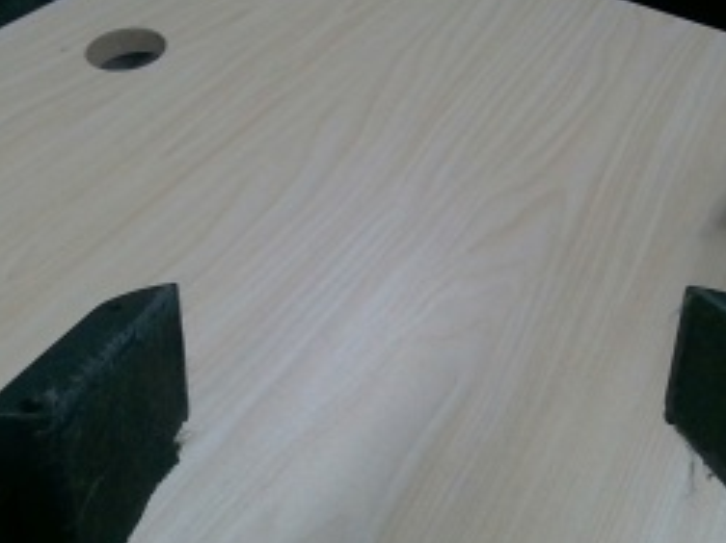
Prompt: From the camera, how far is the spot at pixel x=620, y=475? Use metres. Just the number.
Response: 0.230

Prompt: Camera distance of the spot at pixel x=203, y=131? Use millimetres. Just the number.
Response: 351

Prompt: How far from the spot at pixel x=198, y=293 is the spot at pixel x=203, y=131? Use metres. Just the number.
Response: 0.114

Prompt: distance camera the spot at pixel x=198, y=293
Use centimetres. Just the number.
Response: 28.0

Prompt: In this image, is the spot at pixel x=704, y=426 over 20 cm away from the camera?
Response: No.

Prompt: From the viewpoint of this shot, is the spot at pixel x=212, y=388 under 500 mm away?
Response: Yes.

